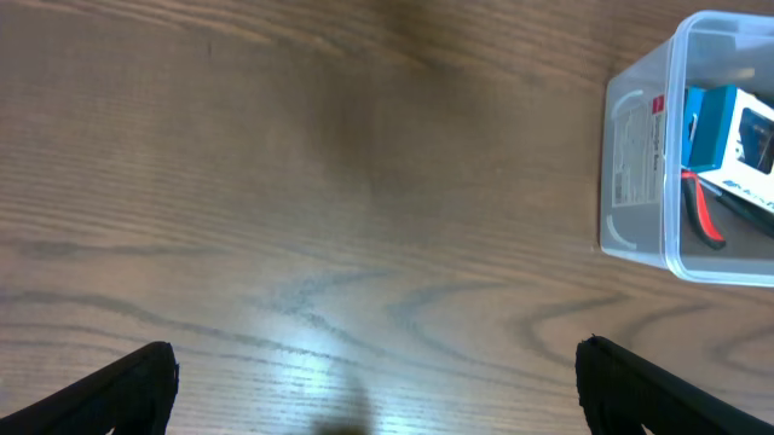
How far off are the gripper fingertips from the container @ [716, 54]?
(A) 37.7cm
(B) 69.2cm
(A)

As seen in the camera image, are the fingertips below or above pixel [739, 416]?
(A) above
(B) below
(A)

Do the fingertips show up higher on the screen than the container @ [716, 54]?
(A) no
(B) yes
(A)

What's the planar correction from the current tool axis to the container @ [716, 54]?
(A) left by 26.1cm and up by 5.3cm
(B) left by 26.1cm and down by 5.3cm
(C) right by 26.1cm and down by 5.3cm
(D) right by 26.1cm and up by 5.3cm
(D)

